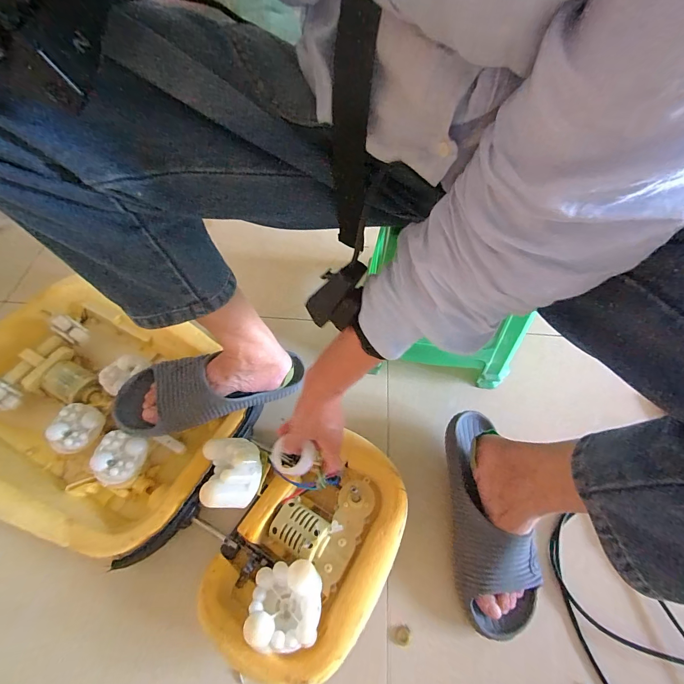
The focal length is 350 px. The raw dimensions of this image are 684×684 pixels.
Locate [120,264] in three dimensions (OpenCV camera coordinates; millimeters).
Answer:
(-202, -70, 318)

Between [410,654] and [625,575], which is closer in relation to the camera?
[625,575]

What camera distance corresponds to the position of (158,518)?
47.2 cm

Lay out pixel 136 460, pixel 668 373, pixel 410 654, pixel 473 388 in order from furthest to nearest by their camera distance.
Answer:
pixel 473 388, pixel 136 460, pixel 410 654, pixel 668 373

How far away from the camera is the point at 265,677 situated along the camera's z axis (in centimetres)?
37.4

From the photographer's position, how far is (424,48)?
0.210 metres

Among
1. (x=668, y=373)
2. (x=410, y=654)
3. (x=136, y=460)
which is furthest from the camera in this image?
(x=136, y=460)

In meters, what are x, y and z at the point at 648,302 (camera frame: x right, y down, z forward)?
(0.189, -0.025, 0.215)

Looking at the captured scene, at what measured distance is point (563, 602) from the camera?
0.478m

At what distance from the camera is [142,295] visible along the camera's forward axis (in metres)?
0.354

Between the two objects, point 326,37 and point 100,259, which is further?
point 100,259

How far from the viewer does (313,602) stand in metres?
0.387

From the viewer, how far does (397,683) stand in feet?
1.434

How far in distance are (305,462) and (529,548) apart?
1.030 ft

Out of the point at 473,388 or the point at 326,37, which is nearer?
the point at 326,37

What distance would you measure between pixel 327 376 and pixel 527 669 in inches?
17.98

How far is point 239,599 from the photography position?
0.447m

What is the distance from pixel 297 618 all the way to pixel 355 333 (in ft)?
1.108

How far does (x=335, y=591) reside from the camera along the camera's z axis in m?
0.426

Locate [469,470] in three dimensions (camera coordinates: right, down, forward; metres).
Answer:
(0.183, 0.185, 0.502)

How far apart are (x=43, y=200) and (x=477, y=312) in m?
0.325

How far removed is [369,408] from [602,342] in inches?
16.14
